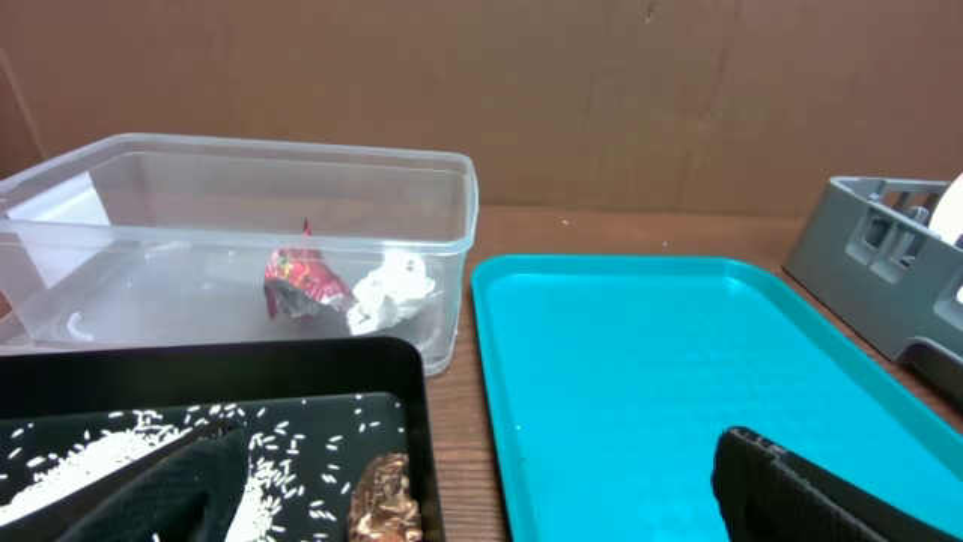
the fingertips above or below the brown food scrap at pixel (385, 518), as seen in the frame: Above.
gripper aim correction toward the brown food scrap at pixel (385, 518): Left by 4 cm, down by 13 cm.
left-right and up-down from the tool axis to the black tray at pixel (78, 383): Left by 23 cm, down by 11 cm.
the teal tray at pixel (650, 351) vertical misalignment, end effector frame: Down by 15 cm.
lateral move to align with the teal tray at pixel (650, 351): Right by 13 cm.
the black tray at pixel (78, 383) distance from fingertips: 30 cm.
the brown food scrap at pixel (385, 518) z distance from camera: 23 cm.
